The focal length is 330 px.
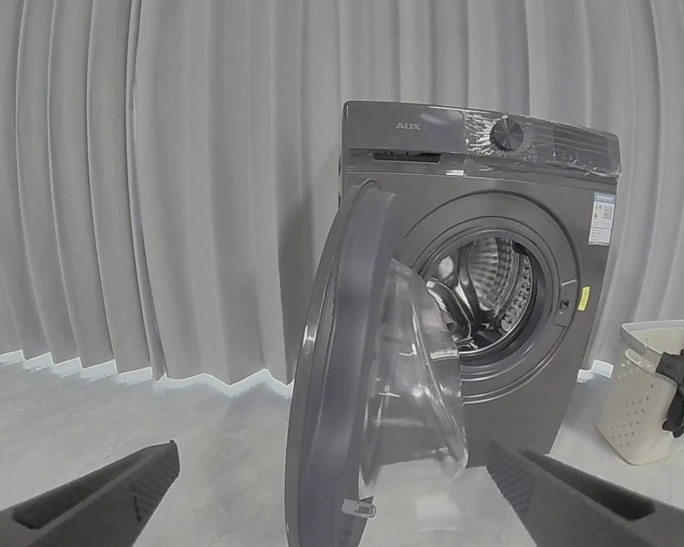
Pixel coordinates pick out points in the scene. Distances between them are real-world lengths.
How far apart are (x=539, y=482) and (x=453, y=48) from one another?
1.197m

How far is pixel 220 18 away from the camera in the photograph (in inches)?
31.91

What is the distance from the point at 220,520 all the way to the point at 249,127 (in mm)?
1037

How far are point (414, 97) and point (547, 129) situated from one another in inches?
19.85

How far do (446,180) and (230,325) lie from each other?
806 millimetres

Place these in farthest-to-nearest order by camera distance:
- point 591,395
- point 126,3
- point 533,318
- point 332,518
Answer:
point 591,395 → point 126,3 → point 533,318 → point 332,518

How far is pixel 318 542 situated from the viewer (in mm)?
201

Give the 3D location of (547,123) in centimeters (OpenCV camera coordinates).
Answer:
(39.9, -29.1, 55.7)

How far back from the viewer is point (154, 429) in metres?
0.868

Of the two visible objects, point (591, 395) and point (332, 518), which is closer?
point (332, 518)

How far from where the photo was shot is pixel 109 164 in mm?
921

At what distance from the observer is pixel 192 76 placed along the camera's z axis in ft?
2.825

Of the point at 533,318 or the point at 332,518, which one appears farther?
the point at 533,318

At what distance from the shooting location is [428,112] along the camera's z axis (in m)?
0.548

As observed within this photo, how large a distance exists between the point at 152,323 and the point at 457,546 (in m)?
1.098

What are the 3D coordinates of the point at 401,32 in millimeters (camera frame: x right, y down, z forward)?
(189, -735, 882)

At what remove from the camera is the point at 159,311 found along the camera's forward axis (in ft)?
3.394

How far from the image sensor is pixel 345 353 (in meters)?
0.222

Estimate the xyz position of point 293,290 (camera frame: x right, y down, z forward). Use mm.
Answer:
(-157, 54, 1068)

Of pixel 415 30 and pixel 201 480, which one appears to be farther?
pixel 415 30

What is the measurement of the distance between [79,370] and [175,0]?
142.9 cm

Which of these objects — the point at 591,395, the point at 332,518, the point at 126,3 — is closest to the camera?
the point at 332,518

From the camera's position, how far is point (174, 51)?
2.820ft
